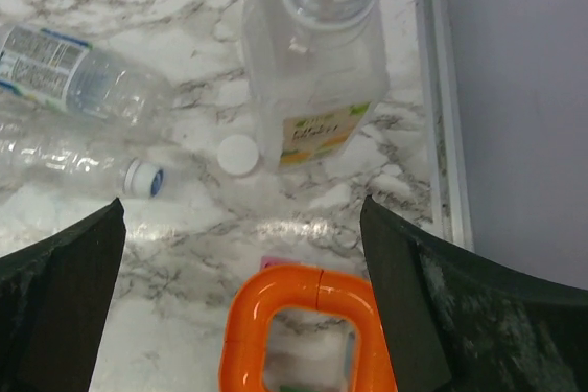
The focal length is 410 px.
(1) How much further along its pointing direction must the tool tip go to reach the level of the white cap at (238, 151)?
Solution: about 0.17 metres
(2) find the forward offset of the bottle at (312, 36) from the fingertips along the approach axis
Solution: about 0.08 metres
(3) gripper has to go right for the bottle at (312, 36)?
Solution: yes
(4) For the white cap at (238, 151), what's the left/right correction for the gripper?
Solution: left: 0.01 metres
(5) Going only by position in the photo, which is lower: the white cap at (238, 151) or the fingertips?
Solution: the fingertips
